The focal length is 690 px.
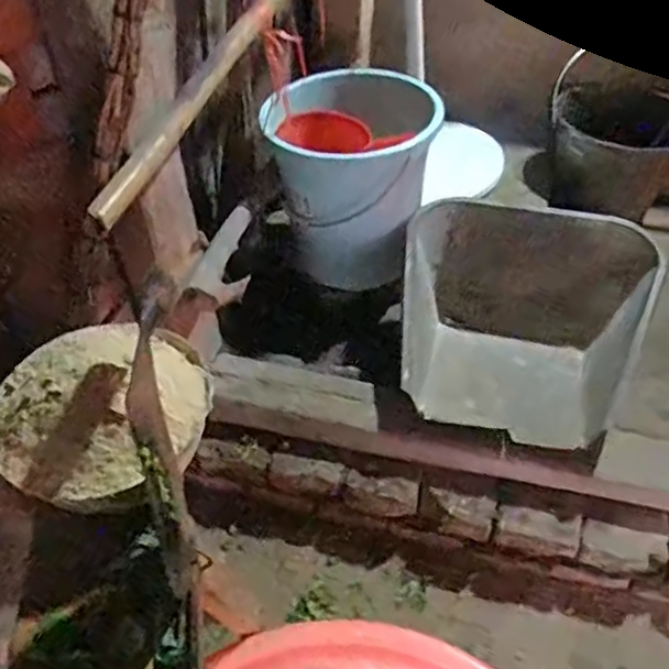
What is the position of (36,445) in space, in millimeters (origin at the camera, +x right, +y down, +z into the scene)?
(-254, 94, 593)

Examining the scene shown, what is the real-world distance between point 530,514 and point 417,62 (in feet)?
3.197

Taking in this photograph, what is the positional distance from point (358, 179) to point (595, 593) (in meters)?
0.756

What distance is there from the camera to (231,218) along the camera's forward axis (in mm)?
1138

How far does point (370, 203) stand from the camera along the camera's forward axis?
1.227 m

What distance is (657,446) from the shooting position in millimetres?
1092

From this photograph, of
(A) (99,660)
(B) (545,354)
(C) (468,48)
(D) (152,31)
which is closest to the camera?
(A) (99,660)

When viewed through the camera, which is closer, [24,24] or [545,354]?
[24,24]

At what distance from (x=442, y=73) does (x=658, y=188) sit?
57.8cm

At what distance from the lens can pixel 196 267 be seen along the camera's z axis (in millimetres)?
1027

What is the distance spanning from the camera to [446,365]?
50.39 inches

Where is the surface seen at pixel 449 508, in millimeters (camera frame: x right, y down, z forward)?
(176, 267, 1063)

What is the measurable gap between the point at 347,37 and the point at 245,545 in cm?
114.2

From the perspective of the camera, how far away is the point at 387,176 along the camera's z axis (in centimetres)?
120.4

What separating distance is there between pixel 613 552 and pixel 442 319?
0.565 m

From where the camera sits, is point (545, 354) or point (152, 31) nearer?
point (152, 31)

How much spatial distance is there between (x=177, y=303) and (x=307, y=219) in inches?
13.43

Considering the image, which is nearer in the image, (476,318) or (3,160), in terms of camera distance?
(3,160)

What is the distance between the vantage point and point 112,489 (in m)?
0.592

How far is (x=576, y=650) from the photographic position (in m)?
1.014

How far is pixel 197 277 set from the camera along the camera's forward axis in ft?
3.349

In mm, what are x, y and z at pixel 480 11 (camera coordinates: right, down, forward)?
(323, -716, 1539)

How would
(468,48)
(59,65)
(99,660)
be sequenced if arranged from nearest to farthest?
(99,660)
(59,65)
(468,48)
